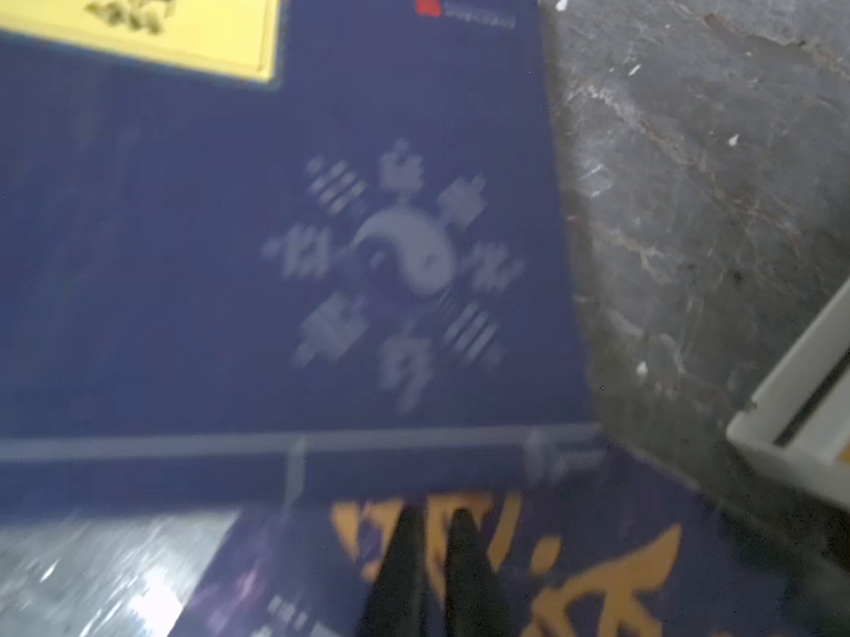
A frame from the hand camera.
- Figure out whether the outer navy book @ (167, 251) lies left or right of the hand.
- Easy: left.
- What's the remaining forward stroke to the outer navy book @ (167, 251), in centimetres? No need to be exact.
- About 4 cm, forward only.
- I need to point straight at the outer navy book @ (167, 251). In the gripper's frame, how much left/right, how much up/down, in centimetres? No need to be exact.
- Shift 6 cm left and 4 cm up.
